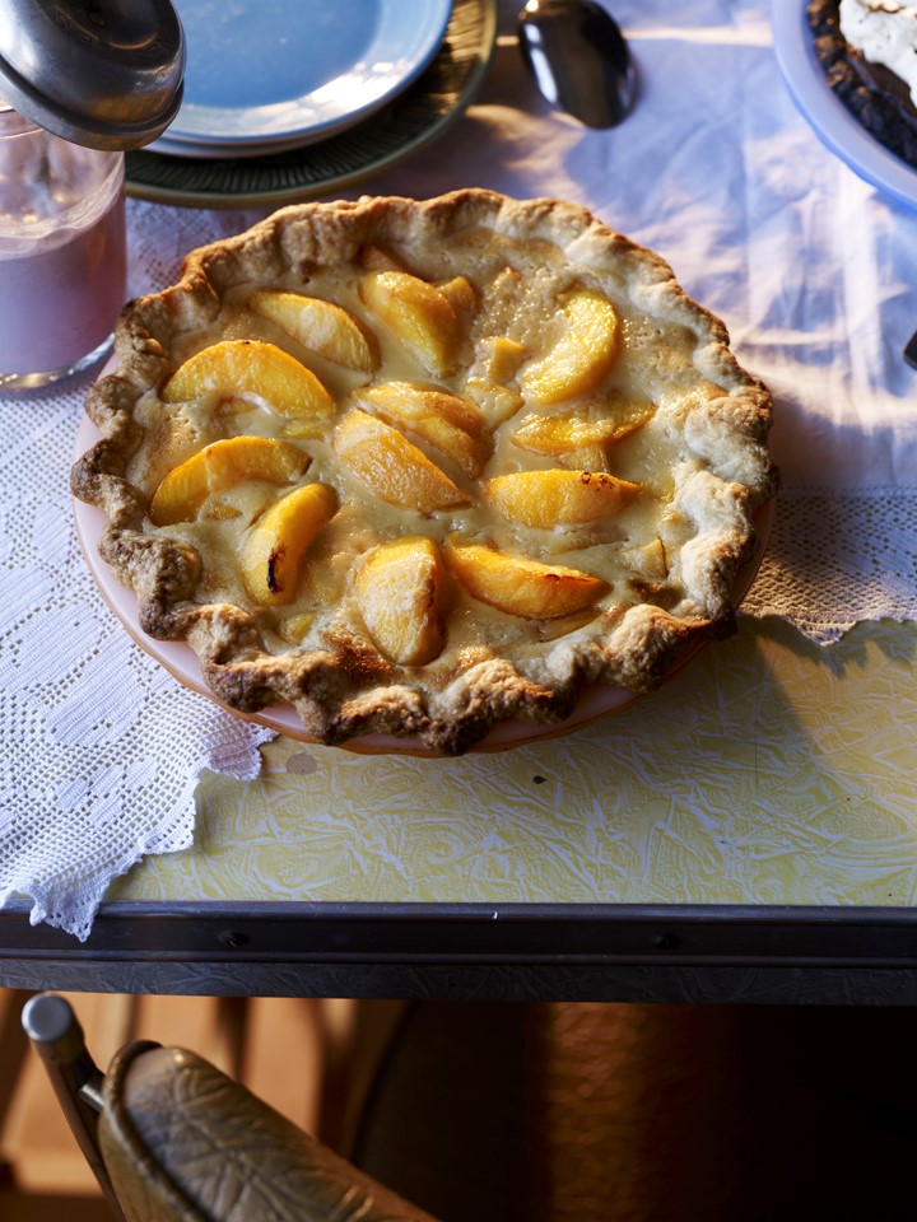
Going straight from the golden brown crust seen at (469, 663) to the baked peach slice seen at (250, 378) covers 14.3 cm.
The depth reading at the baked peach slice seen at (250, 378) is 74.6 cm.
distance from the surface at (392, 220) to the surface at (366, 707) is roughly 22.6 cm
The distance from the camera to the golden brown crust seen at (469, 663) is 68.8 cm.
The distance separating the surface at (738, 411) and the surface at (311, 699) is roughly 19.8 cm.
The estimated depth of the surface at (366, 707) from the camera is 66.7 cm.
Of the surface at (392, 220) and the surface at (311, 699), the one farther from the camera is the surface at (392, 220).
